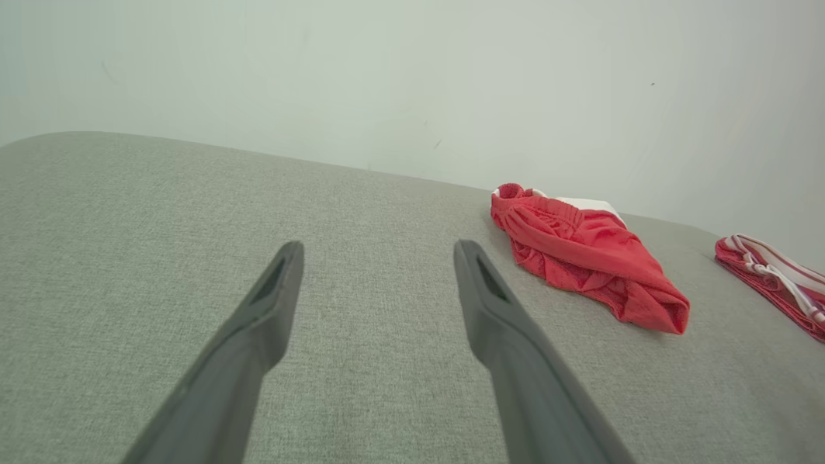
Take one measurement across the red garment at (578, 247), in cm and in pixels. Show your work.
True size ≈ 17.6 cm
Edges: (492, 202), (688, 304)
Size in the image = √((688 − 492)² + (304 − 202)²) = 221 px
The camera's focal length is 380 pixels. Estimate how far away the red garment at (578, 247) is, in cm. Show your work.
Distance = focal length × true size / size in the image = 380 × 17.6 / 221 = 30.3 cm
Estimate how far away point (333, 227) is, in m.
0.319
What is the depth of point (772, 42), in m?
0.657
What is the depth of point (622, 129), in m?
0.717
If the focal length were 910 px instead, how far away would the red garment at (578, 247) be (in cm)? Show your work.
Distance = focal length × true size / size in the image = 910 × 17.6 / 221 = 72.5 cm
